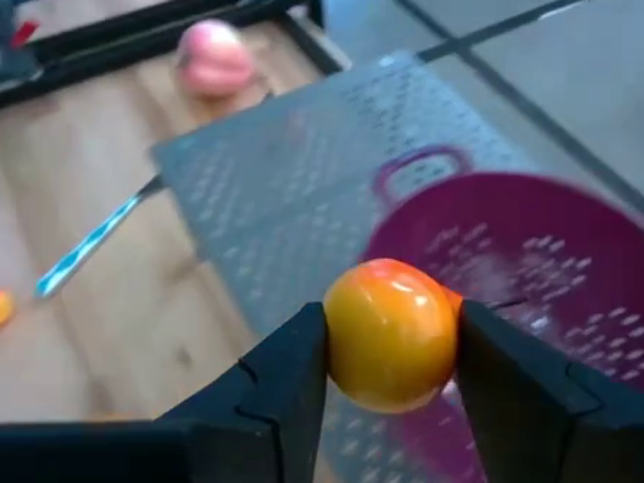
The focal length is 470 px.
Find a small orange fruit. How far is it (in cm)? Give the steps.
Location: (388, 305)
Edge pixels: (391, 259), (391, 413)
Size in pixels = 413 - 259 = 154 px
Physical size ≈ 3.3 cm
Depth = focal length · physical size / size in pixels = 470 · 3.3 / 154 = 10.1 cm
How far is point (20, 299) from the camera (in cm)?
39.6
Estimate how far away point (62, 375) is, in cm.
36.5
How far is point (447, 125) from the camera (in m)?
0.340
